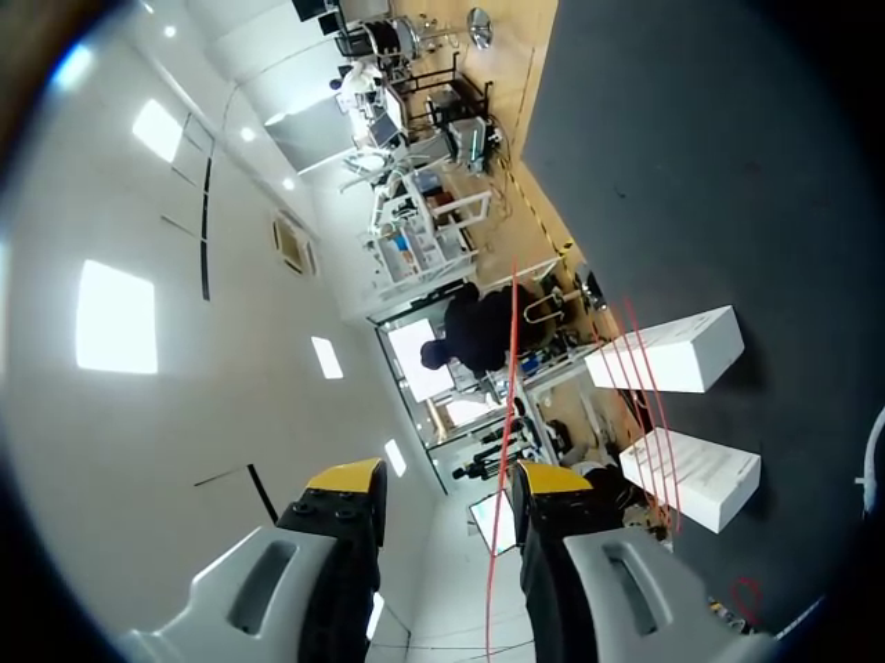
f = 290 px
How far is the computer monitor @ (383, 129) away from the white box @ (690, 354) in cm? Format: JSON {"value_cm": 247.3}
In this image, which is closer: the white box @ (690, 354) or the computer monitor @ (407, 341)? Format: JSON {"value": "white box"}
